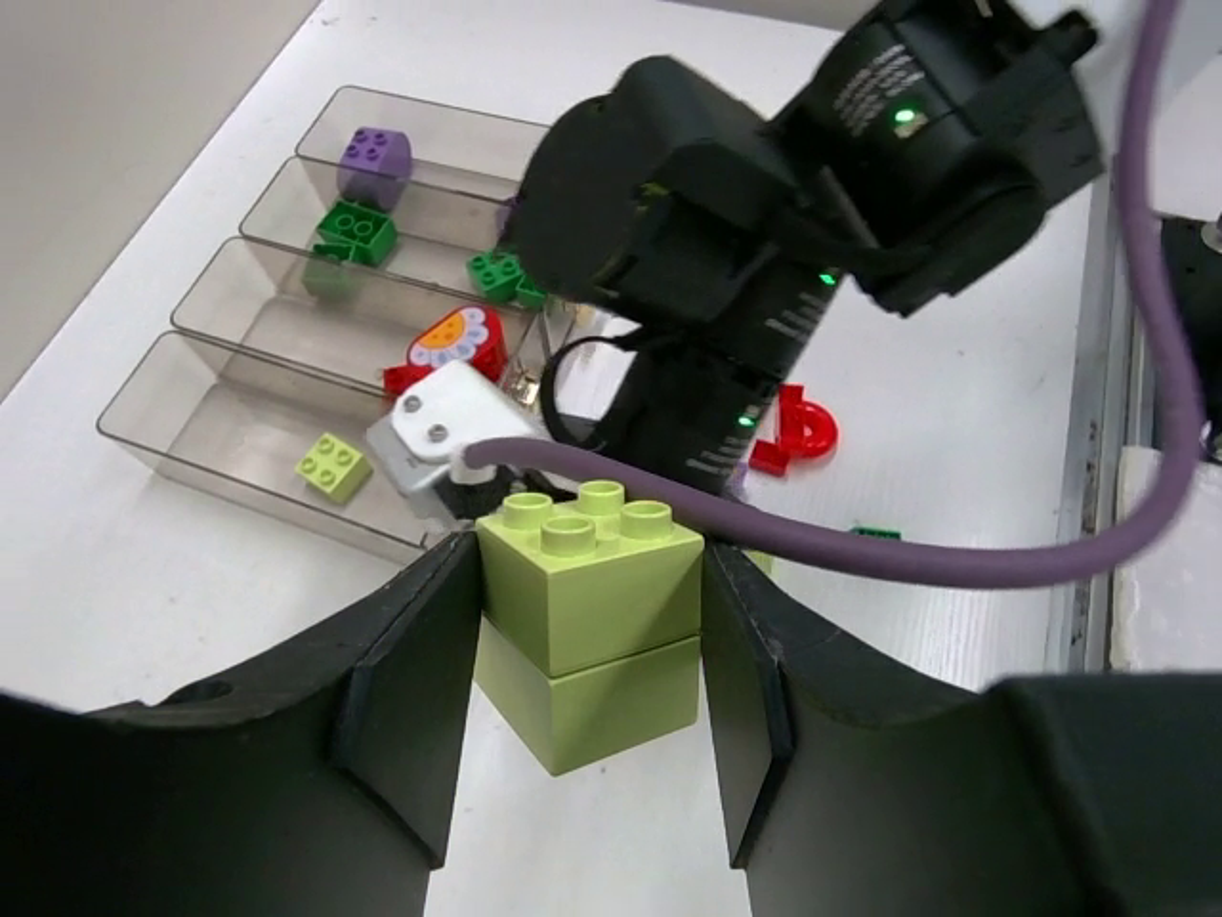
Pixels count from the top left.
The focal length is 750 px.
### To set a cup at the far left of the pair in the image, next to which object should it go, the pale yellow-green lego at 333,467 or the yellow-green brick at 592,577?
the pale yellow-green lego

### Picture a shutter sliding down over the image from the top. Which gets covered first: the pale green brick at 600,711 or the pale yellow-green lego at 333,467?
the pale yellow-green lego

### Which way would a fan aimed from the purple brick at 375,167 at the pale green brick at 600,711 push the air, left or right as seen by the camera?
right

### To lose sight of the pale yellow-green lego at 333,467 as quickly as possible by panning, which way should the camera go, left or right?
right

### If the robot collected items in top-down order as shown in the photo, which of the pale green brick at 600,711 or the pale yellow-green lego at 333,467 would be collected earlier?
the pale yellow-green lego

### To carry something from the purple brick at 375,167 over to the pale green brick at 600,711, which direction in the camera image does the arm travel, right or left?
right

